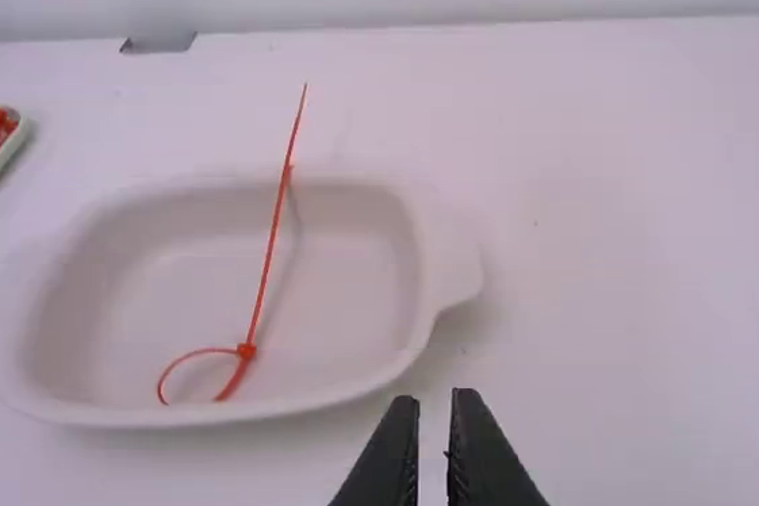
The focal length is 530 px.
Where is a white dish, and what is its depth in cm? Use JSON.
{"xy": [150, 282], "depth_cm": 29.8}
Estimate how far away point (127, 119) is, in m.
0.41
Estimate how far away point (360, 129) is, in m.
0.40
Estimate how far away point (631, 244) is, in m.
0.31
